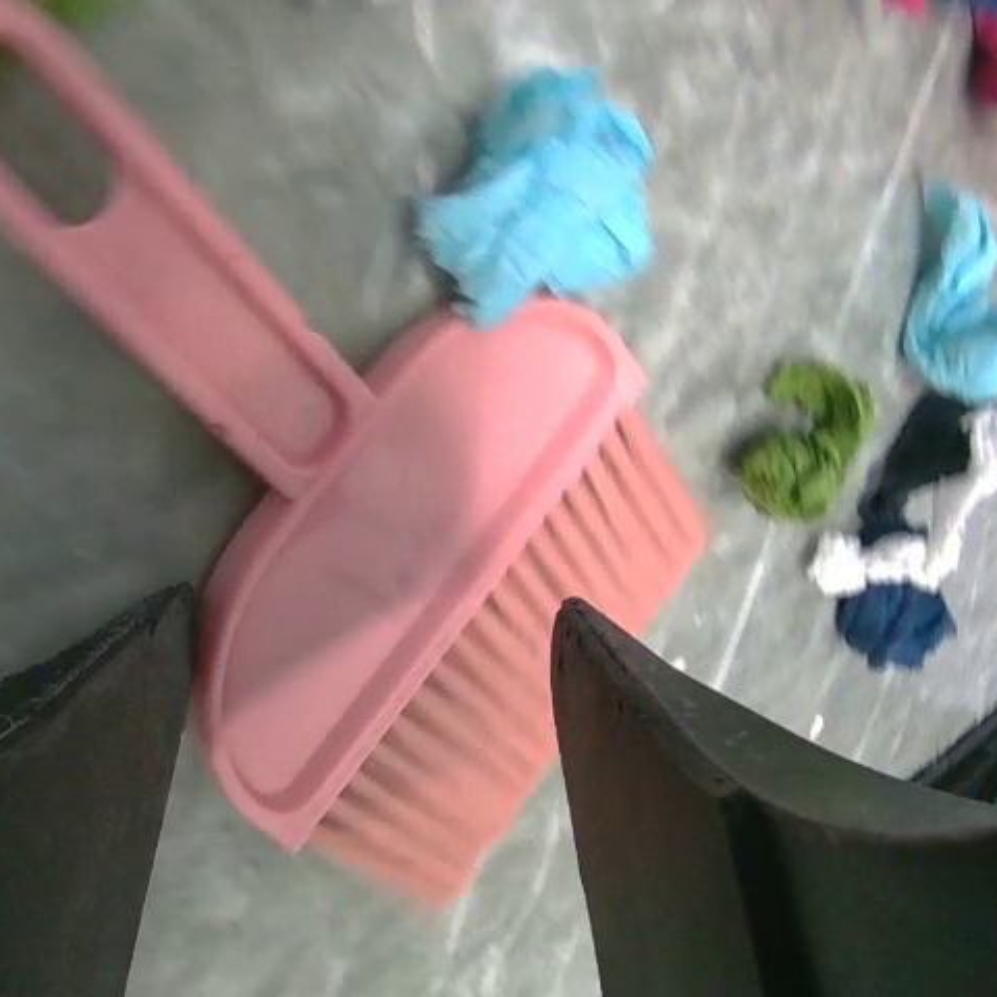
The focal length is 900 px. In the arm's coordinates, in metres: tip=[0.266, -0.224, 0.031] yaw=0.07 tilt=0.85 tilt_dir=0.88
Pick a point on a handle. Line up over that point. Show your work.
Handle: pixel (154, 268)
Going straight down, the gripper lands at: (327, 584)
Error right in the image ≈ -0.029 m
Error up in the image ≈ 0.055 m
Image right, in the arm's axes = (cos(yaw), sin(yaw)) = (cos(0.07), sin(0.07)) = (0.998, 0.070)
Image up, in the arm's axes = (-sin(yaw), cos(yaw)) = (-0.070, 0.998)
Move = error right * image right + error up * image up = -0.029 * (0.998, 0.070) + 0.055 * (-0.070, 0.998) = (-0.033, 0.053) m
New position = tip + move = (0.266, -0.224) + (-0.033, 0.053) = (0.233, -0.171) m
Length of the move = sqrt((-0.033)^2 + 0.053^2) = 0.062 m
Lined up before moving (within 0.02 m)? 0.062 >= 0.02, so no
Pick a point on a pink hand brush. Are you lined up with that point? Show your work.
Pink hand brush: pixel (478, 497)
Going straight down, the gripper lands at: (327, 584)
Error right in the image ≈ 0.034 m
Error up in the image ≈ 0.010 m
Image right, in the arm's axes = (cos(yaw), sin(yaw)) = (cos(0.07), sin(0.07)) = (0.998, 0.070)
Image up, in the arm's axes = (-sin(yaw), cos(yaw)) = (-0.070, 0.998)
Move = error right * image right + error up * image up = 0.034 * (0.998, 0.070) + 0.010 * (-0.070, 0.998) = (0.033, 0.012) m
New position = tip + move = (0.266, -0.224) + (0.033, 0.012) = (0.299, -0.212) m
Length of the move = sqrt(0.033^2 + 0.012^2) = 0.035 m
Lined up (within 0.02 m)? 0.035 >= 0.02, so no
